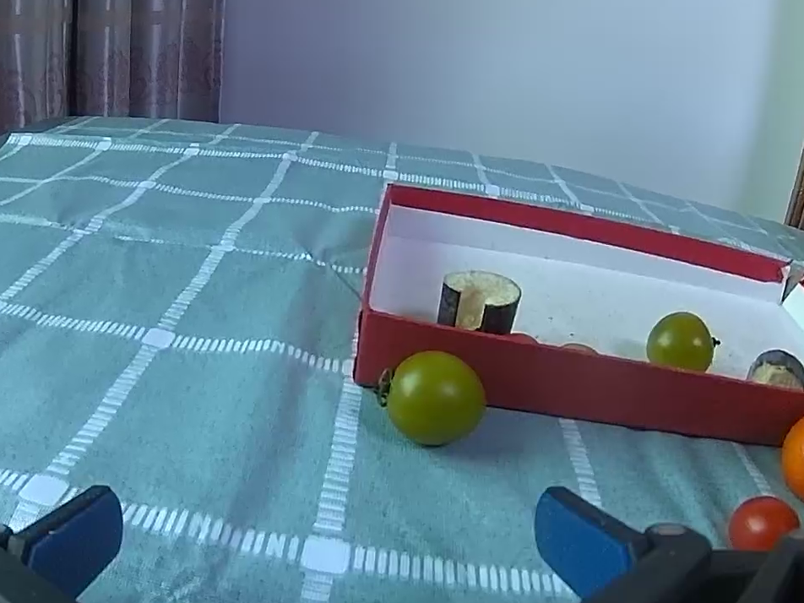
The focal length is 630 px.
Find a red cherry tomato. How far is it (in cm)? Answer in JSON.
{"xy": [763, 523], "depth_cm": 17.3}
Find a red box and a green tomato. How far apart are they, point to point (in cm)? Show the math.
Red box: at (627, 387), depth ≈ 23.5 cm
Green tomato: at (435, 398), depth ≈ 21.4 cm
Gap in the image plane ≈ 8.5 cm
Depth gap = 23.5 - 21.4 = 2.1 cm
Straight-line distance = √(gap in the image plane² + depth gap²) = √(8.5² + 2.1²) = 8.8 cm
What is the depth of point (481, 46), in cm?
110.1
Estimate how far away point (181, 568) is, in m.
0.16
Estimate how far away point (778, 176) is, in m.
0.96
